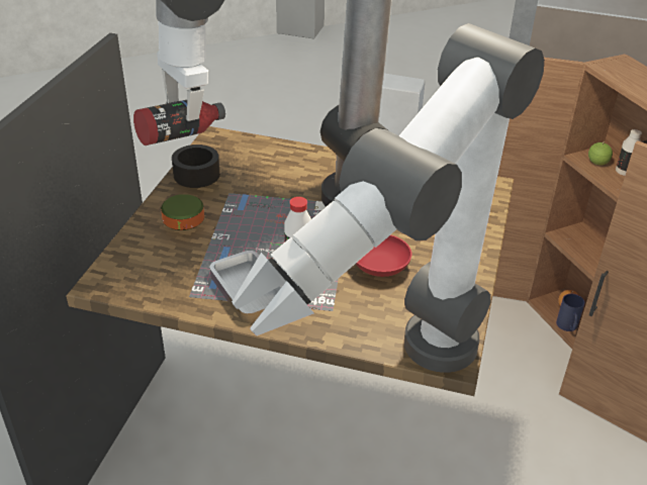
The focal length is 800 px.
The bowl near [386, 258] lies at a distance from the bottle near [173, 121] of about 0.5 m.
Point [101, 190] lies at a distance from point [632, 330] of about 1.4 m.
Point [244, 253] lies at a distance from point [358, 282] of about 0.2 m.
